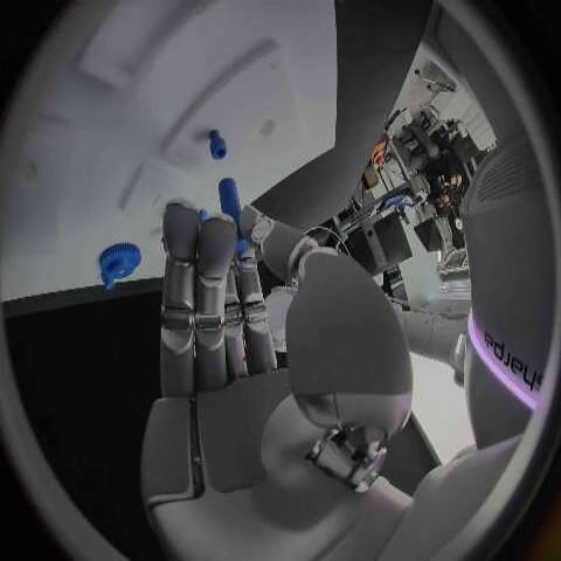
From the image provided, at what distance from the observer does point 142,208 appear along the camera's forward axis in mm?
125

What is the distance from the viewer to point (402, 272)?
2439mm

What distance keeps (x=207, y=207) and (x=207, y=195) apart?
2.2 cm

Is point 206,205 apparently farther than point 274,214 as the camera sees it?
No

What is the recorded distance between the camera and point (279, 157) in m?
0.175

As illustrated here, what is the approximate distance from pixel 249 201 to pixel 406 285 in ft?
11.105

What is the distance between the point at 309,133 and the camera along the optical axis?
0.512ft

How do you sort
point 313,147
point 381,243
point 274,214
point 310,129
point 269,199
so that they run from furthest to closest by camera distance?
point 381,243, point 274,214, point 269,199, point 313,147, point 310,129

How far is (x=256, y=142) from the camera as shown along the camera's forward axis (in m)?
0.137

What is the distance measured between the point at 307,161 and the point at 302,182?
0.175 ft

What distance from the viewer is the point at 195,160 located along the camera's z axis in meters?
0.120

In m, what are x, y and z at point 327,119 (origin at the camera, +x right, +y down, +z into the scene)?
(0.061, -0.151, 0.143)

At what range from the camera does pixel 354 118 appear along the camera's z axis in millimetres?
155

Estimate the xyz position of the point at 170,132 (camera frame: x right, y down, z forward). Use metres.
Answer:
(-0.081, -0.091, 0.084)

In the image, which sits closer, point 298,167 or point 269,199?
point 298,167

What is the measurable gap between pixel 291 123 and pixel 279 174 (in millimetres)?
80

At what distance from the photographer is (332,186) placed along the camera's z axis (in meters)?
0.329

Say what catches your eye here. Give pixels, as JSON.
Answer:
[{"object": "short blue peg", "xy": [229, 201]}]
